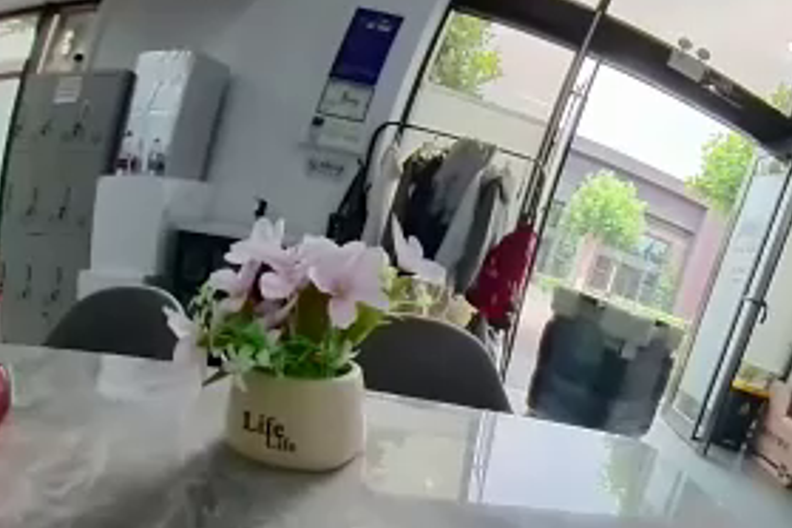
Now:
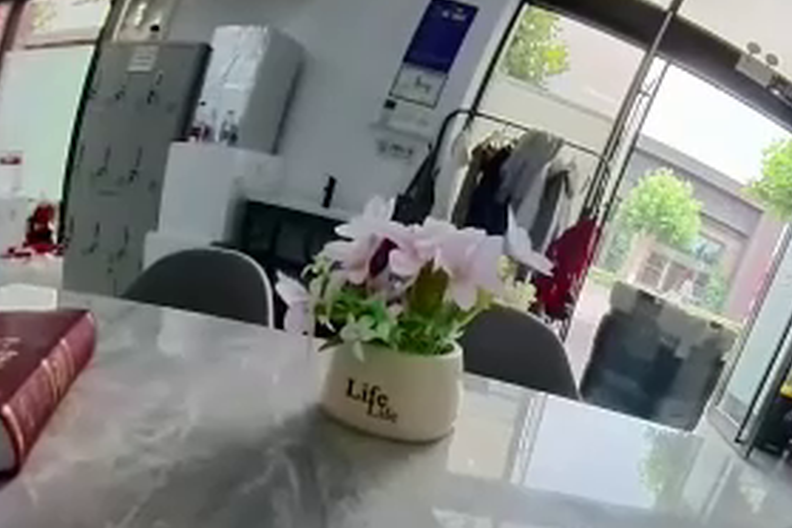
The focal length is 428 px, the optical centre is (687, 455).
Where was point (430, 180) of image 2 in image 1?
[361, 196]
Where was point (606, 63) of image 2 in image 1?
[537, 67]
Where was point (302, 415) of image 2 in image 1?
[205, 453]
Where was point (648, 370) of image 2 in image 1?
[595, 374]
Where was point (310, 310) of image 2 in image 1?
[197, 344]
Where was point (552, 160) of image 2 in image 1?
[484, 167]
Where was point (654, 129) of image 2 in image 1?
[589, 130]
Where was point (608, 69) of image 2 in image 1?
[540, 72]
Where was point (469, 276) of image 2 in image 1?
[350, 293]
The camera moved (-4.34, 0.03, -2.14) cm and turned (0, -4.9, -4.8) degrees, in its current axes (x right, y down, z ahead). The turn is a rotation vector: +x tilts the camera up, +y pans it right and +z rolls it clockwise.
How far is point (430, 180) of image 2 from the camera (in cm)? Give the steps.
Match in image 1: (361, 196)
Lens distortion: too large to triangulate
Estimated depth: about 206.1 cm
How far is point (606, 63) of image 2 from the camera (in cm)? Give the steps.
Match in image 1: (537, 67)
Lens distortion: too large to triangulate
Estimated depth: about 236.3 cm
